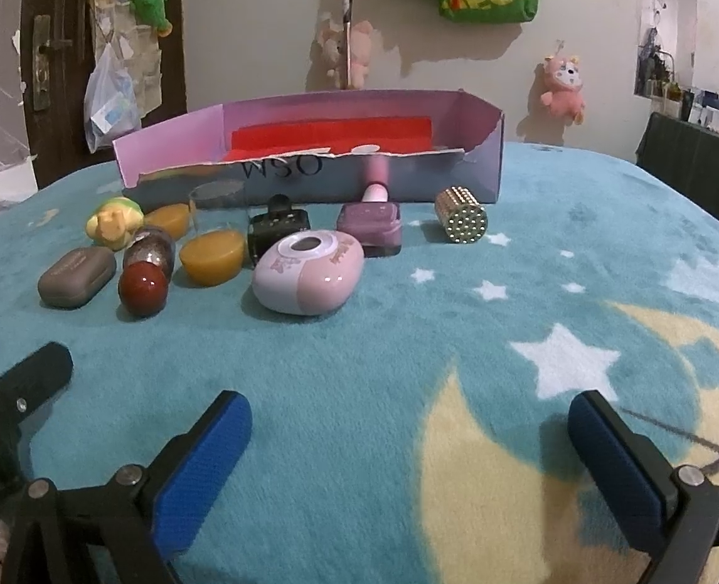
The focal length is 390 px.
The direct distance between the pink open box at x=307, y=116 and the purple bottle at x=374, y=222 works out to 31 cm.
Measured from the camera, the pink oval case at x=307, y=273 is 15 cm away.
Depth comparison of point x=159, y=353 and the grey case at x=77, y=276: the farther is the grey case at x=77, y=276.
